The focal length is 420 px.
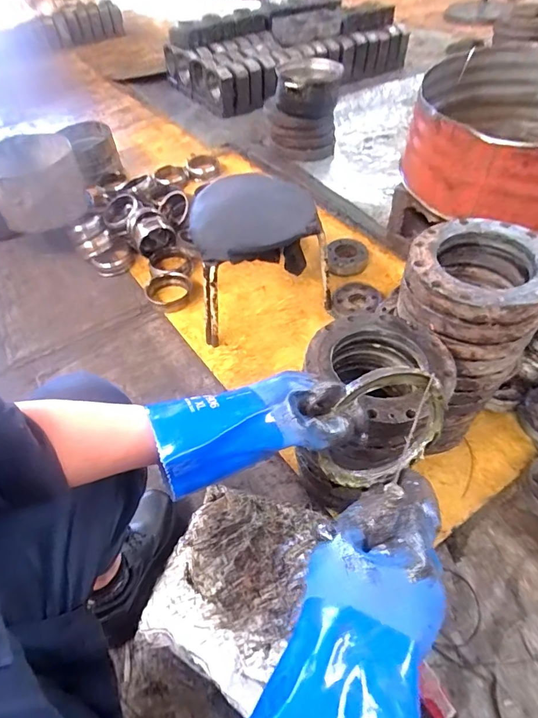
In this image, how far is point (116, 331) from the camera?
3.764 ft

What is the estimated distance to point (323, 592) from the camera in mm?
260

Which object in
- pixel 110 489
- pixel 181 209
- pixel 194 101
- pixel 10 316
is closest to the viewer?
pixel 110 489

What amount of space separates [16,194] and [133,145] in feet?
2.78

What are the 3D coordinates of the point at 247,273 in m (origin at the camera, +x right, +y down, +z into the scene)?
(-0.068, -0.250, 1.256)

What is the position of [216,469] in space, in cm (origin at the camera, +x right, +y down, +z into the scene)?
(-5.1, 10.5, 39.2)

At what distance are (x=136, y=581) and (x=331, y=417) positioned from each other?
0.48 metres

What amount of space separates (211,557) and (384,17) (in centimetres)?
226.7

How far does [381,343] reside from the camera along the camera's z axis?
0.66 meters

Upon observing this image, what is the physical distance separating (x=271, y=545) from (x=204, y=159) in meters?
1.41

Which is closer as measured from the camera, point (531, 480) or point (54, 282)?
point (531, 480)

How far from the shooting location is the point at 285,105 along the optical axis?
1.43 meters

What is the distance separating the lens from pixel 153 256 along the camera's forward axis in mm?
1290

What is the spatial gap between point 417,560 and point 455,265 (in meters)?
0.58

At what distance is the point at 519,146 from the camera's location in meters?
0.86

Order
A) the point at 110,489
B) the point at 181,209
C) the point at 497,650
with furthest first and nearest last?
the point at 181,209
the point at 497,650
the point at 110,489

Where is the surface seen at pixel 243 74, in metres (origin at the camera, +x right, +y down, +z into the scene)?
(-0.111, -1.138, 1.719)

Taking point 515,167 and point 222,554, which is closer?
point 222,554

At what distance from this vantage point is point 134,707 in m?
0.61

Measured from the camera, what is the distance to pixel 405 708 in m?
0.23

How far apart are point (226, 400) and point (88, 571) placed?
245mm

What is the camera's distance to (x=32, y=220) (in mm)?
1332

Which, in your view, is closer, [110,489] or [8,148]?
[110,489]
